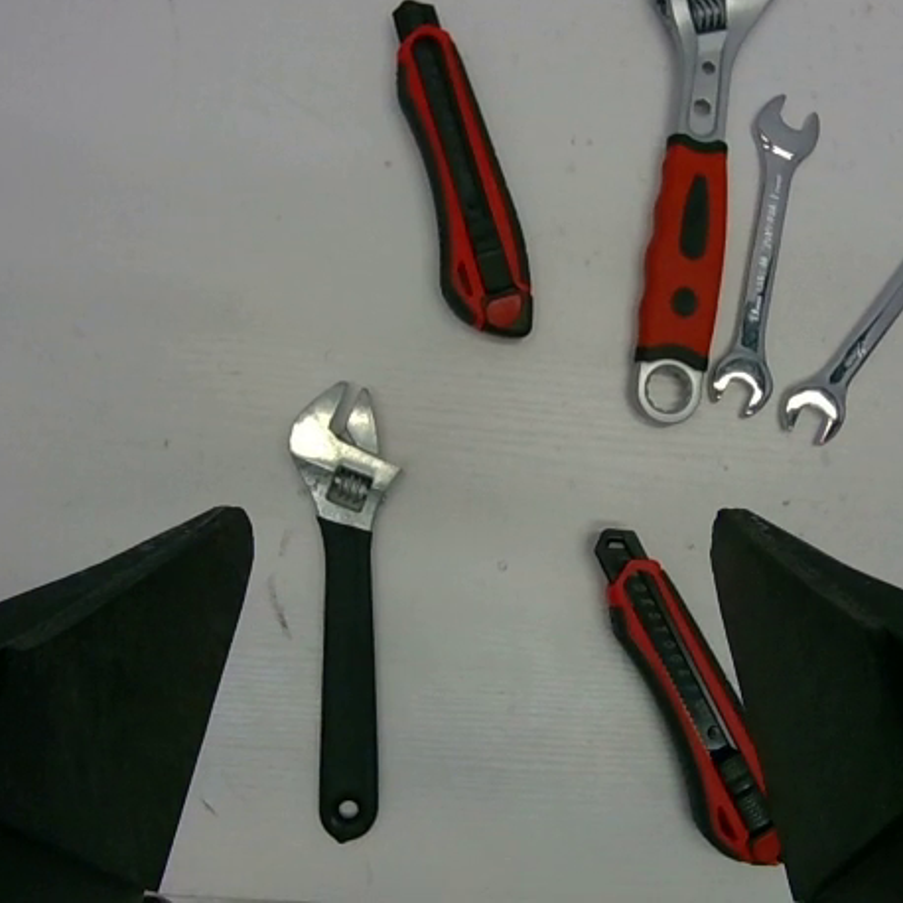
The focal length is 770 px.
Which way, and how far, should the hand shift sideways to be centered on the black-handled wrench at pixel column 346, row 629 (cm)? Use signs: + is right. -6
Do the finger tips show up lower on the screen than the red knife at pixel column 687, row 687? no
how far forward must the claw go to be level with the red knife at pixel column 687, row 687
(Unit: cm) 4
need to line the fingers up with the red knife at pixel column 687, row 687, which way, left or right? right
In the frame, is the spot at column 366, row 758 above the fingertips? no
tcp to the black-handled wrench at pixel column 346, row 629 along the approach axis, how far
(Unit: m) 0.06
